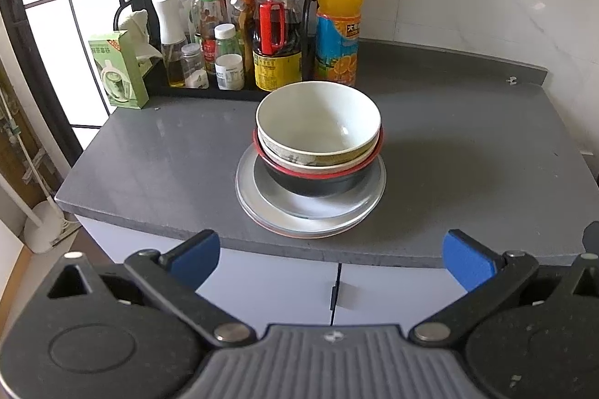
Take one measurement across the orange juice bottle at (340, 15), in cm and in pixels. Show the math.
Actual span: about 7.7 cm
Opposite edges: (317, 13), (360, 17)
Apparent span = sqrt((360 - 317)^2 + (17 - 13)^2) = 43 px
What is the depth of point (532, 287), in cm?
7.9
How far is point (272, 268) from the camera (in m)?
0.51
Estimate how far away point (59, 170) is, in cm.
126.3
